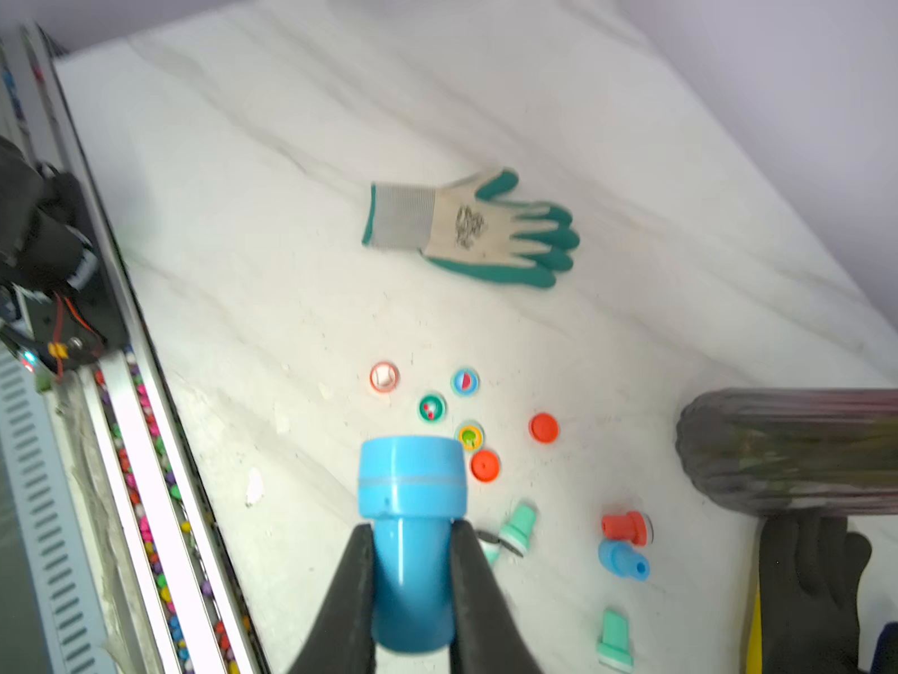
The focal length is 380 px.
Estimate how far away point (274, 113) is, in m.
0.44
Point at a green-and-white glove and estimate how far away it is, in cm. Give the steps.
Location: (495, 240)
Endpoints: (372, 193), (577, 244)
Apparent span = √((577 − 372)² + (244 − 193)²) = 211 px
Real span ≈ 22.6 cm
Depth = focal length × real span ÷ apparent span = 380 × 22.6 ÷ 211 = 40.7 cm
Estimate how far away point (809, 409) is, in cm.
26.7
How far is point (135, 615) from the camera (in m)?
0.30
